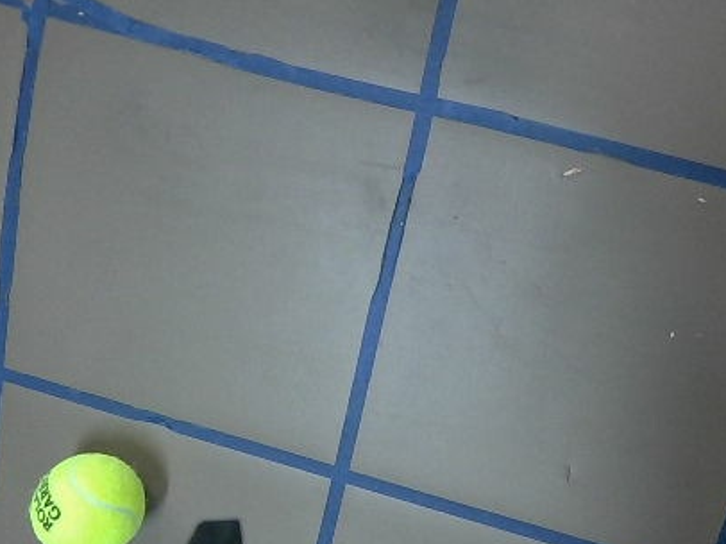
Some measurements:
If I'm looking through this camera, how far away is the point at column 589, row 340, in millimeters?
roughly 475 millimeters
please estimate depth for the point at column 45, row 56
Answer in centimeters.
roughly 51.7 centimeters
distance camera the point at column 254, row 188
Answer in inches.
roughly 19.8 inches
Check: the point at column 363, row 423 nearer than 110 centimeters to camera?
yes
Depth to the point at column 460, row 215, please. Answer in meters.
roughly 0.478 meters
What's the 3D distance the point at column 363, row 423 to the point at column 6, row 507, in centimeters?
roughly 27.0 centimeters
